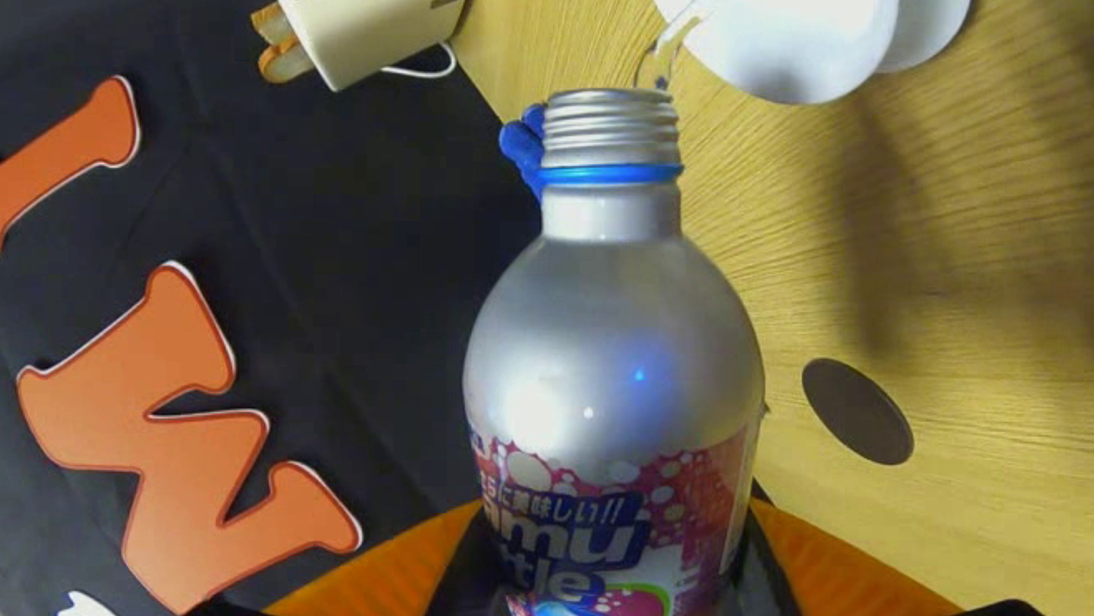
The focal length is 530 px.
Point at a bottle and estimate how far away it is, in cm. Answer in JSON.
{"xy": [616, 381], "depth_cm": 8.5}
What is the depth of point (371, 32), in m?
0.366
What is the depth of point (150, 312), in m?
0.389
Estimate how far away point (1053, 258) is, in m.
0.127
